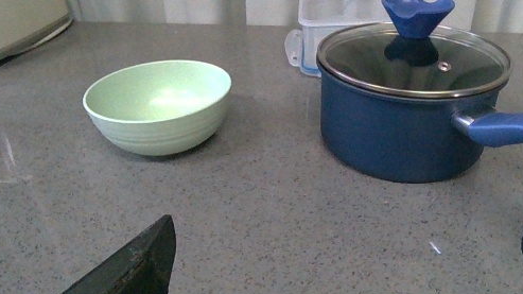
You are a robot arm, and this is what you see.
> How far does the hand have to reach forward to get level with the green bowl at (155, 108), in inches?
~12.7 inches
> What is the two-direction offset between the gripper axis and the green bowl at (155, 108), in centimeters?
Left by 16.9 centimeters, down by 13.2 centimeters
